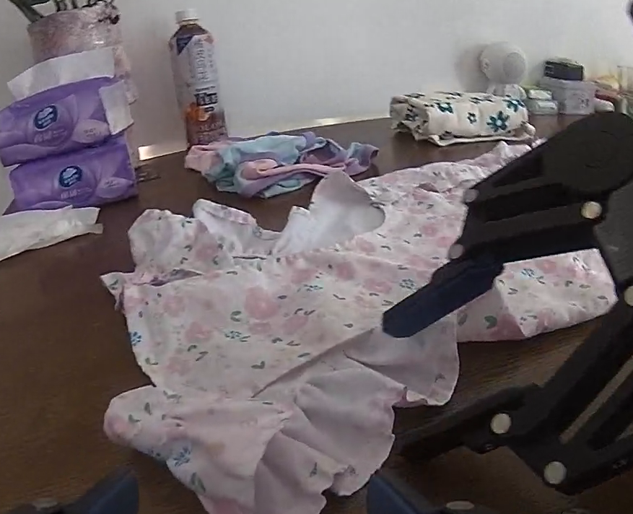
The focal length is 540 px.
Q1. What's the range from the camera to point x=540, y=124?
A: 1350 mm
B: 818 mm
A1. B

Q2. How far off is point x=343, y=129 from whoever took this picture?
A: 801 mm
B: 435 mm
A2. A

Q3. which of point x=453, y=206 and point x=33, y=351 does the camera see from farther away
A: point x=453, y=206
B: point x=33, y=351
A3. A

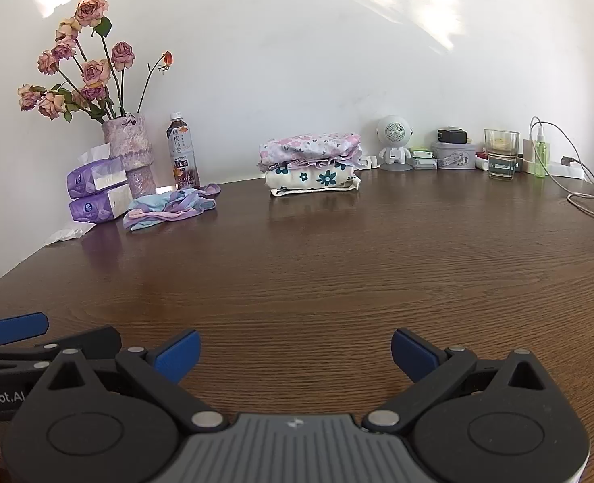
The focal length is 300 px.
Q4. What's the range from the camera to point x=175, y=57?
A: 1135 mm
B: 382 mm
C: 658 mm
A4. C

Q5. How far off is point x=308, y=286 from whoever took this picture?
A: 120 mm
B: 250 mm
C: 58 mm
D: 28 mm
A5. B

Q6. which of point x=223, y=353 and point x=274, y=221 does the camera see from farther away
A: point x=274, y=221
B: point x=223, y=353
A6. A

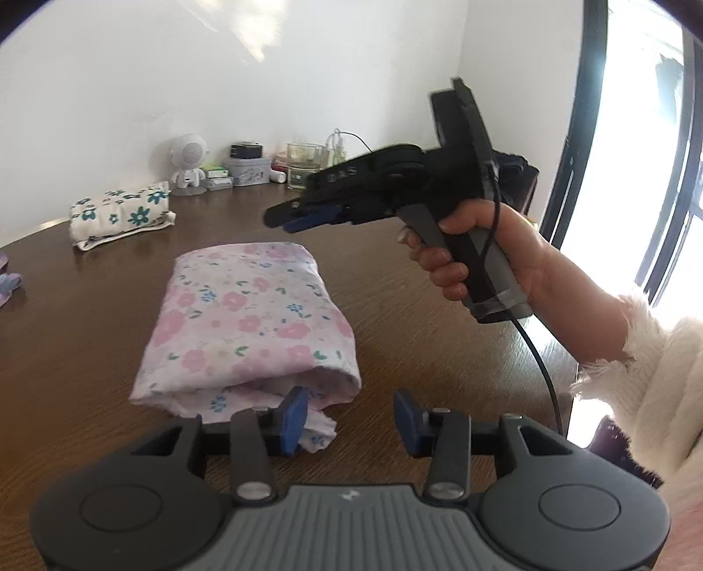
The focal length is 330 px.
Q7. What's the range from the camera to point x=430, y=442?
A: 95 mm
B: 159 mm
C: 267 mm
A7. A

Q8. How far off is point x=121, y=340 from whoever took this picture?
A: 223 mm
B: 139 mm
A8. A

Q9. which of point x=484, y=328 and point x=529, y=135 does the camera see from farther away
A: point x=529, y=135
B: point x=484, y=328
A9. A

